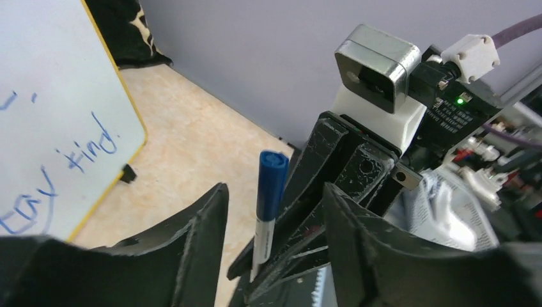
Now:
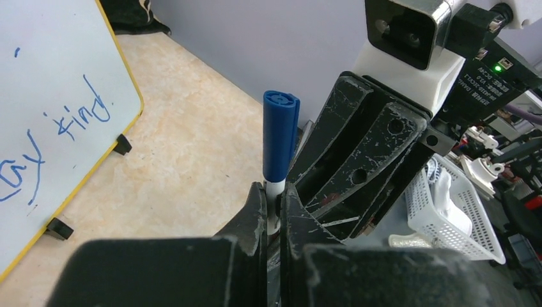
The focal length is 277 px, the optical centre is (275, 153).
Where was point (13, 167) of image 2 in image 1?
[28, 201]
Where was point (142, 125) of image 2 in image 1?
[147, 154]
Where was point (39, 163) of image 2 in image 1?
[52, 196]
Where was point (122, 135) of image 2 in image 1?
[127, 165]
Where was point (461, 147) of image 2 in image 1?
[466, 158]
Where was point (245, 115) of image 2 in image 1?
[245, 139]
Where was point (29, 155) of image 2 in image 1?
[42, 189]
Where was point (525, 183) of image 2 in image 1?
[536, 191]
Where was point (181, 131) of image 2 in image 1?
[183, 158]
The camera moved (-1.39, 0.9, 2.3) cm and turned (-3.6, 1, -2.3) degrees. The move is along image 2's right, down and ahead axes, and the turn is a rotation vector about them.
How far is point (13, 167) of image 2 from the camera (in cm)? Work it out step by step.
Same point in image 1: (28, 201)
Lens distortion: small
Corrected for the turn = (28, 201) rotated by (3.6, -1, 2.3) degrees = (20, 174)
Parallax in x = 20 - 13 = 7 px, too small to triangulate
Estimated depth ≈ 28.2 cm
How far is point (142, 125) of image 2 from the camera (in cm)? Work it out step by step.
Same point in image 1: (147, 154)
Lens distortion: small
Corrected for the turn = (147, 154) rotated by (3.6, -1, 2.3) degrees = (141, 131)
Parallax in y = 131 - 125 = 6 px, too small to triangulate
Estimated depth ≈ 50.8 cm
